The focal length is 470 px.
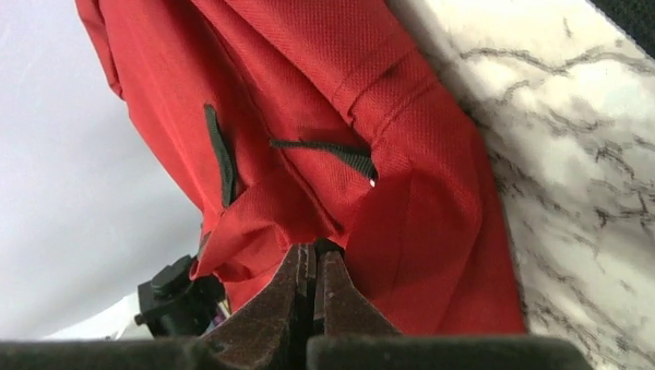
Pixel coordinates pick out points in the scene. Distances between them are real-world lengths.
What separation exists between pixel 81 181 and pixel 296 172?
0.643 metres

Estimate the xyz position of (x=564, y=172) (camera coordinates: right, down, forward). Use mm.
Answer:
(67, -3, 131)

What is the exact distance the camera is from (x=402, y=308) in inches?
6.08

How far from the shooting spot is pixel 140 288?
1.858ft

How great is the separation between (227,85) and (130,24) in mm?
74

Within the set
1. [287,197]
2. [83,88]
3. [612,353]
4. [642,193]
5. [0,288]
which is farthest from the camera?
[0,288]

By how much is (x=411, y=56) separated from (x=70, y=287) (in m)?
0.861

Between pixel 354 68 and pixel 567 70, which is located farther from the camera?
pixel 354 68

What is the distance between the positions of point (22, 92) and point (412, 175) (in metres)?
0.677

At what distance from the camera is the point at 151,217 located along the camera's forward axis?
2.791 feet

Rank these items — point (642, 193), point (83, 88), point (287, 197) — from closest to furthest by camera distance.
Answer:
point (642, 193), point (287, 197), point (83, 88)

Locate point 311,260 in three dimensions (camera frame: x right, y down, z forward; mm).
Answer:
(-4, 20, 124)

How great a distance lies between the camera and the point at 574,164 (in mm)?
127

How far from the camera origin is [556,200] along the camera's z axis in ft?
0.453

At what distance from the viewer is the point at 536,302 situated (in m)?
0.165

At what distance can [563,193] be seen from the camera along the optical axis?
0.442 ft

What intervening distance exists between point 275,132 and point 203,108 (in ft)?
0.146

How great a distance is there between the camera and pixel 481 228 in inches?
6.32

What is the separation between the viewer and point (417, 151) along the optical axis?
15.3 cm

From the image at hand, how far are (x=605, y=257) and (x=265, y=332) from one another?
0.337ft

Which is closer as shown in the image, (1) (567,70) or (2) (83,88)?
(1) (567,70)

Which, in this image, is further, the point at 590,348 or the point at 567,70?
the point at 590,348

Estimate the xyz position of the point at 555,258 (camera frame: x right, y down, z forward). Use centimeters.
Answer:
(7.2, 2.3, 14.8)
